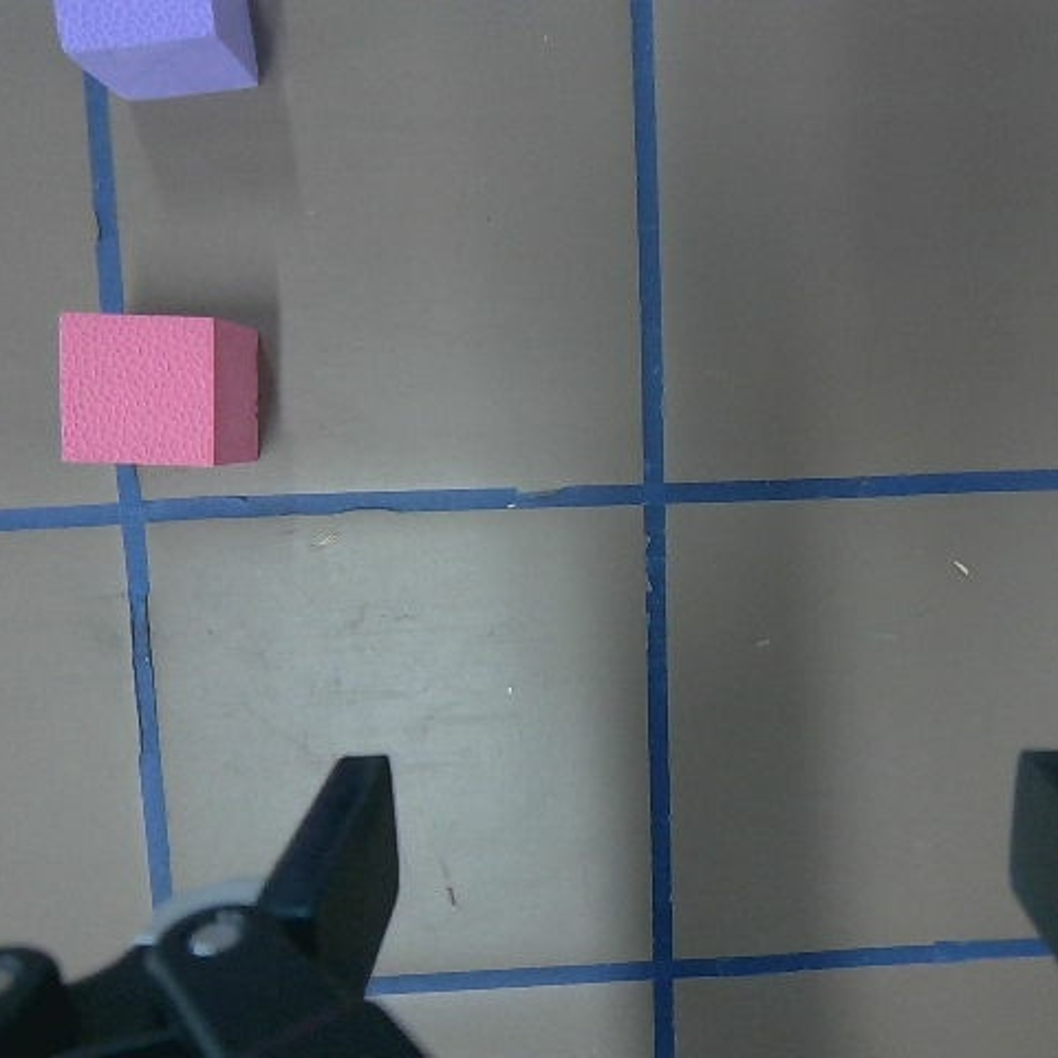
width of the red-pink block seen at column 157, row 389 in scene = 3.1 inches
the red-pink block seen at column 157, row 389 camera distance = 16.1 inches
